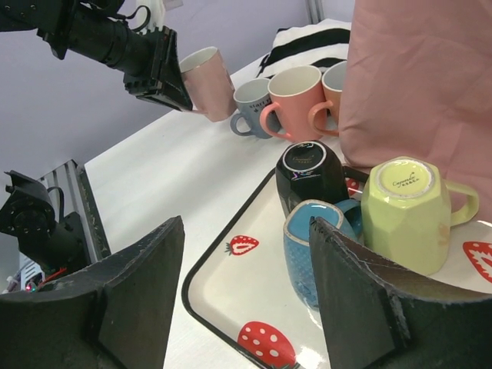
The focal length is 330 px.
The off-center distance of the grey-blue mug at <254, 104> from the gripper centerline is 9 millimetres to the right.
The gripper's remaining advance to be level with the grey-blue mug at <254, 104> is 346 millimetres.
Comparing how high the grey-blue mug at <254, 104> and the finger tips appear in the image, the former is higher.
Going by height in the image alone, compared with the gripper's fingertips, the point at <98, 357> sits lower.
